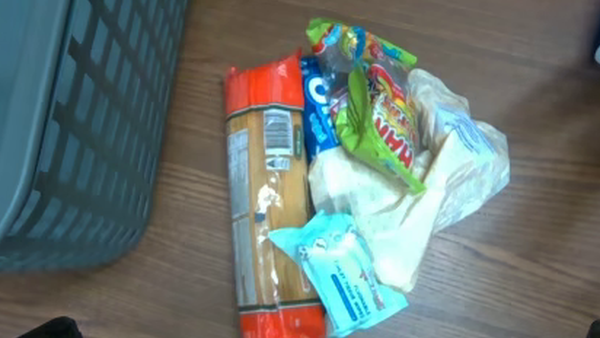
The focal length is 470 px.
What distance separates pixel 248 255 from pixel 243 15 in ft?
0.891

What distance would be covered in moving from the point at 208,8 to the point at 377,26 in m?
0.188

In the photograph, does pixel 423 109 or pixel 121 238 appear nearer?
pixel 121 238

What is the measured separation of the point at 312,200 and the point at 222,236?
95mm

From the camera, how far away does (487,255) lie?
1.471ft

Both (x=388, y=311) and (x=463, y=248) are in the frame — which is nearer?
(x=388, y=311)

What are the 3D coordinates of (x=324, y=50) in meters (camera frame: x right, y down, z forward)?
(0.023, -0.109, 0.437)

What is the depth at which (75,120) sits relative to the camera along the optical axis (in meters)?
0.272

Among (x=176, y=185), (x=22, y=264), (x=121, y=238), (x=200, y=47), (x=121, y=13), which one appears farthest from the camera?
(x=200, y=47)

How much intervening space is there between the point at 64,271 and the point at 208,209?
148 millimetres

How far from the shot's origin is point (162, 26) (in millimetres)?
409

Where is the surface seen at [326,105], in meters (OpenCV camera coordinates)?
(0.027, -0.061, 0.457)

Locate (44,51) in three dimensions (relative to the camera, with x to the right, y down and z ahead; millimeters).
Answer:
(-119, -55, 229)

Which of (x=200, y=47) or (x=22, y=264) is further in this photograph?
(x=200, y=47)

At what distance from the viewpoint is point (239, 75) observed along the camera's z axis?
1.537 feet

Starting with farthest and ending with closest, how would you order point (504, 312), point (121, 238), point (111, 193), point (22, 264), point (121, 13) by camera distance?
point (504, 312)
point (121, 238)
point (111, 193)
point (121, 13)
point (22, 264)

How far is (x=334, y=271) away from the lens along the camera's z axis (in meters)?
0.394

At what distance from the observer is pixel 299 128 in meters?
0.448

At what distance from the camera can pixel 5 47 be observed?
20.71 inches

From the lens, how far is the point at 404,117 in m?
0.409

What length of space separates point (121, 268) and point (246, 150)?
0.546ft

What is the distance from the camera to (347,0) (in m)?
0.530

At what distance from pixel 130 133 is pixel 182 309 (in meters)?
0.180
